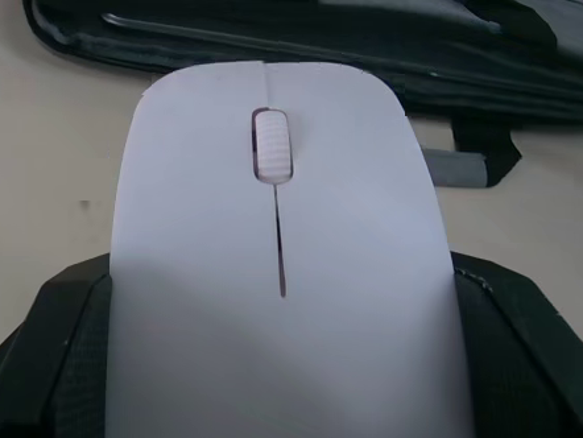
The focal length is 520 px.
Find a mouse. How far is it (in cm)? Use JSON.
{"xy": [290, 393], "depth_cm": 7.3}
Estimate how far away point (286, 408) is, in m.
0.072
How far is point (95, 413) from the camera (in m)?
0.069
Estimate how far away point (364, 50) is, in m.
0.248
